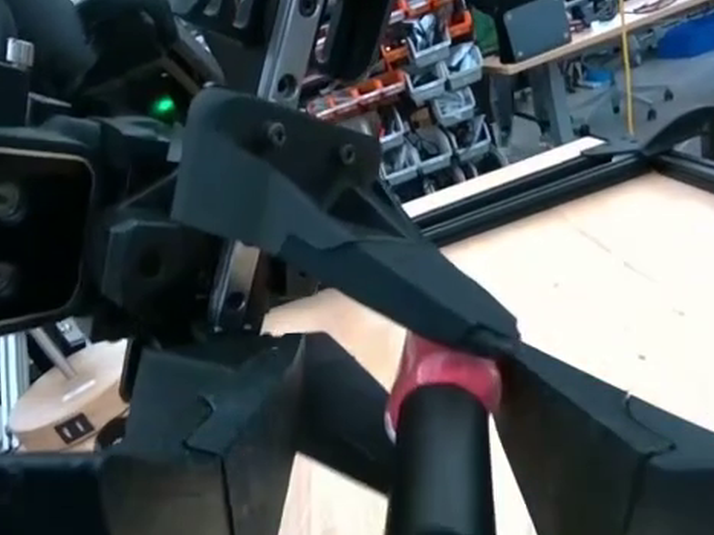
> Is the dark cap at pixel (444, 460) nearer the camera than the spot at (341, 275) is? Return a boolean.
true
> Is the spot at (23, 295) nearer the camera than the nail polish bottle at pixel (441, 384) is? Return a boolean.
false
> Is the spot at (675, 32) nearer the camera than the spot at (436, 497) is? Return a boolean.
false
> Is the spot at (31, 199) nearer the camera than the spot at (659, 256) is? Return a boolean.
true
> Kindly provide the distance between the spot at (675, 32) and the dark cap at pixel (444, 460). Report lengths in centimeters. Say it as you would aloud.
four hundred forty-eight centimetres
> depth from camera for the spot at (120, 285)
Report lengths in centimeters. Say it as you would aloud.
twelve centimetres
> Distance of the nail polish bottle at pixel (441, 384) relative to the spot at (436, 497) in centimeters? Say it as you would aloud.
two centimetres
